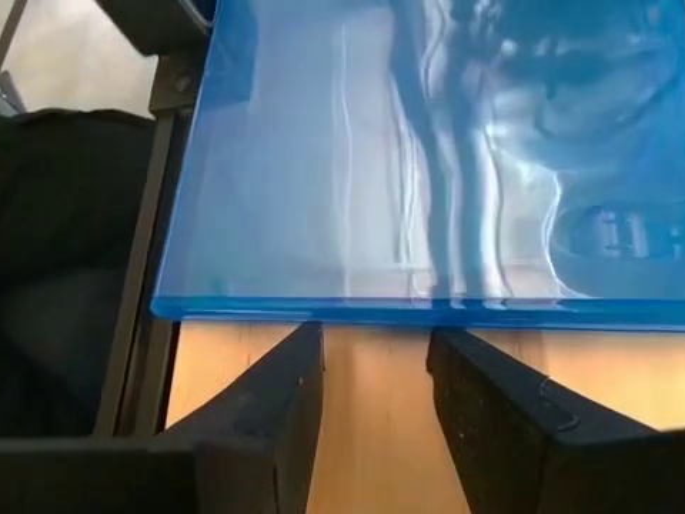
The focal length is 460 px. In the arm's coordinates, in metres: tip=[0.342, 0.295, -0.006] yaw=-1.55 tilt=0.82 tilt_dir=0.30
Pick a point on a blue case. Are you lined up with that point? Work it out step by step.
Blue case: pixel (461, 169)
Where the gripper would land if lowered vertically: (378, 338)
Gap right in the image ≈ 0.024 m
Gap up in the image ≈ 0.040 m
Image right, in the arm's axes = (cos(yaw), sin(yaw)) = (cos(-1.55), sin(-1.55)) = (0.021, -1.000)
Image up, in the arm's axes = (-sin(yaw), cos(yaw)) = (1.000, 0.021)
Move = gap right × image right + gap up × image up = 0.024 × (0.021, -1.000) + 0.040 × (1.000, 0.021) = (0.041, -0.023) m
Goal = tip + move = (0.342, 0.295) + (0.041, -0.023) = (0.383, 0.272) m
Length of the move = √(0.041² + (-0.023)²) = 0.047 m
Lined up (within 0.02 m)? 0.047 ≥ 0.02, so no
